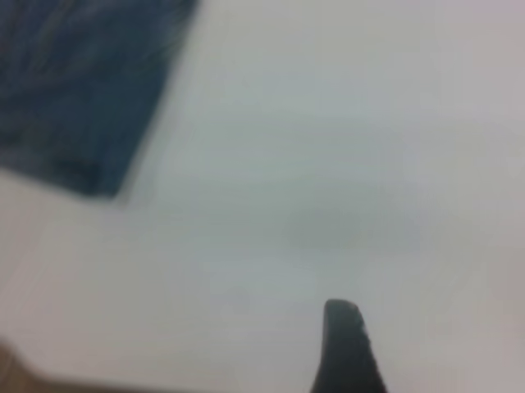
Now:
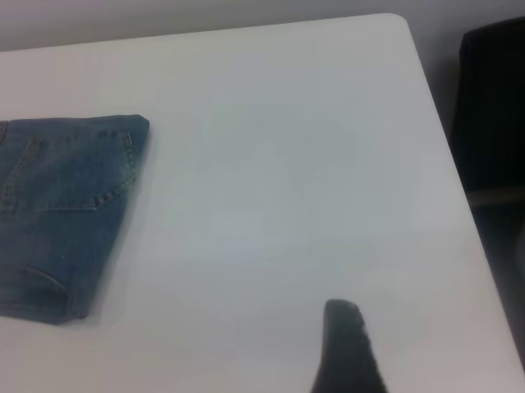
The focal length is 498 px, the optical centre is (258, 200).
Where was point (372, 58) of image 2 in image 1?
out of view
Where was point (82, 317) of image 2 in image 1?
[113, 194]
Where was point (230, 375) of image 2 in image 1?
[257, 273]
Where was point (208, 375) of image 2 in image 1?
[235, 270]
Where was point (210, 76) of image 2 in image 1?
out of view
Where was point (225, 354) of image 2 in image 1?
[255, 253]
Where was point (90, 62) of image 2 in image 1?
out of view
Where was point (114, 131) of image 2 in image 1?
out of view
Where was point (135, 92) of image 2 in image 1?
out of view
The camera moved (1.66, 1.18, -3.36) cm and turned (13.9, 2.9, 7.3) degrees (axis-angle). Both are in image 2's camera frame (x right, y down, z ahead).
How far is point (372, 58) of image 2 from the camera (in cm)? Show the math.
Match in image 1: out of view, so can't triangulate
Depth by eye ≈ 61.0 cm
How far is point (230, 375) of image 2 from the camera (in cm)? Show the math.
Match in image 1: (257, 273)
Lens distortion: small
With the camera's turn undone = (257, 273) rotated by (-13.9, -2.9, -7.3) degrees = (249, 405)
Shift in y = 405 - 375 = 30 px
Pixels from centre = 405 - 200 = 205 px
Depth = (focal length · move down - pixels from centre · move ahead) / shift = (498 · 1.18 - 205 · (-3.36)) / 30 = (587.64 - (-688.8)) / 30 = 1276.44 / 30 = 42.5 cm
